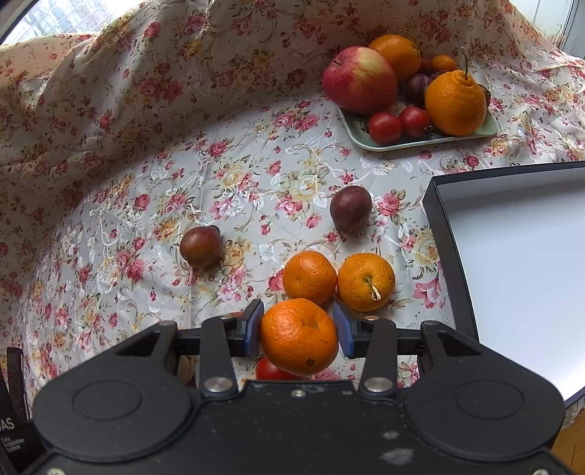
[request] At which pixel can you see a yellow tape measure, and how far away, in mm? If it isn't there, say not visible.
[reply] not visible
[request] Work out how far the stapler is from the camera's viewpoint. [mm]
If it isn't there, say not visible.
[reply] not visible
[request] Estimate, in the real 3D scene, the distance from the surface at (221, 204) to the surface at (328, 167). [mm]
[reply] 110 millimeters
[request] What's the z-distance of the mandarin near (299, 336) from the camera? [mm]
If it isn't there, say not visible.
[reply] 106 millimeters
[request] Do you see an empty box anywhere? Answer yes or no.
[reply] yes
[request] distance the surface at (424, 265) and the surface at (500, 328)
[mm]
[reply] 88 millimeters
